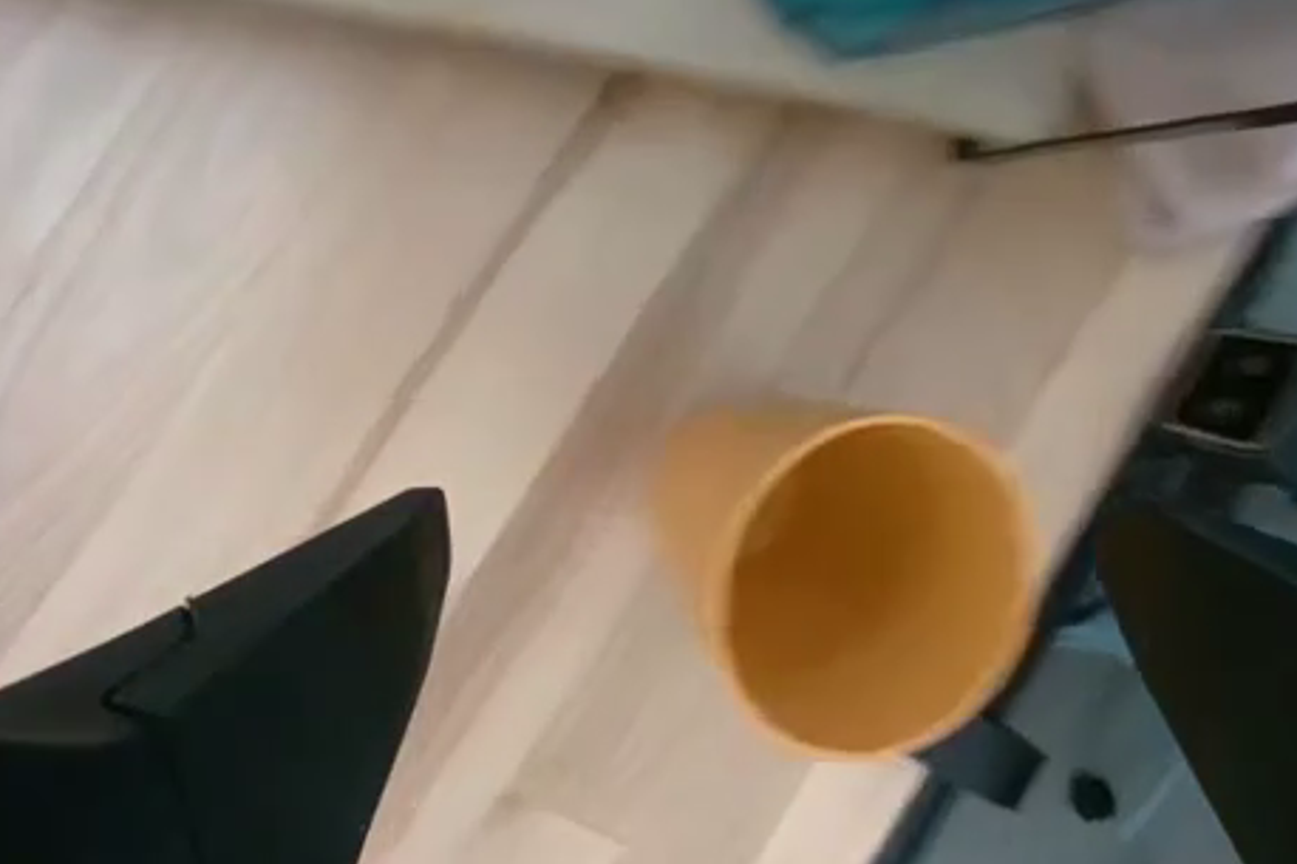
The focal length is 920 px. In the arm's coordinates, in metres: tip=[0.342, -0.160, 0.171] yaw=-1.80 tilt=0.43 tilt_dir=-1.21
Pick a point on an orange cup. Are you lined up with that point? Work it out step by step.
Orange cup: at (873, 576)
Where the gripper would land: (524, 377)
Error right in the picture ≈ 0.087 m
Error up in the picture ≈ -0.055 m
Picture right, in the arm's axes = (cos(yaw), sin(yaw)) = (cos(-1.80), sin(-1.80)) = (-0.227, -0.974)
Picture up, in the arm's axes = (-sin(yaw), cos(yaw)) = (0.974, -0.227)
Move = error right × picture right + error up × picture up = 0.087 × (-0.227, -0.974) + (-0.055) × (0.974, -0.227) = (-0.073, -0.072) m
Goal = tip + move = (0.342, -0.160) + (-0.073, -0.072) = (0.269, -0.232) m
Distance to move = √((-0.073)² + (-0.072)²) = 0.103 m
Lined up (within 0.02 m)? 0.103 ≥ 0.02, so no
